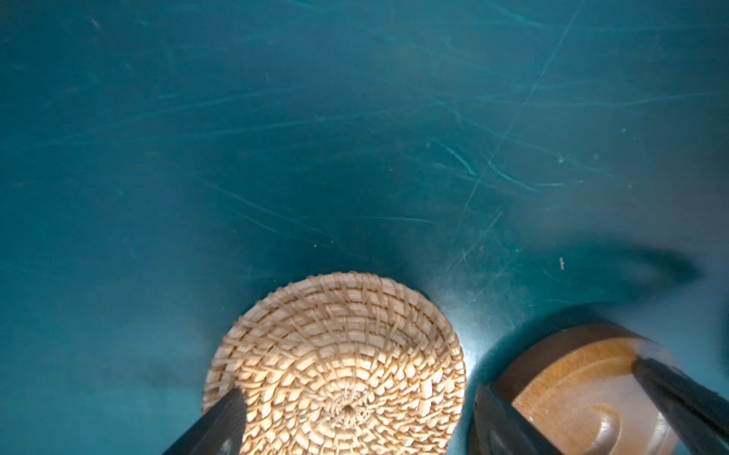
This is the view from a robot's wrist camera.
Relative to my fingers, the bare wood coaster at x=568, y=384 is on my right.
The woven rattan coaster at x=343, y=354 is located 1 centimeter from the end effector's fingertips.
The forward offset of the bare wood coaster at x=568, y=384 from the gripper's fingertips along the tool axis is 1 centimeter.
